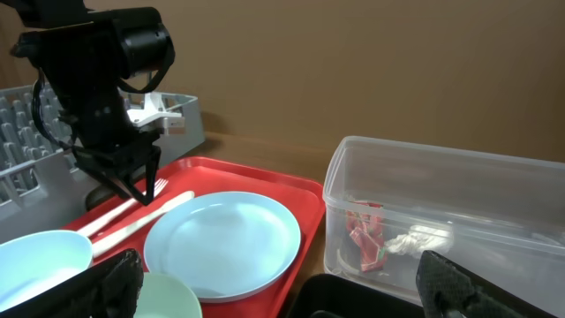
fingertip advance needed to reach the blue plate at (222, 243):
0.210 meters
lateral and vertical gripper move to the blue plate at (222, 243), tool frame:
left by 0.073 meters, then down by 0.175 meters
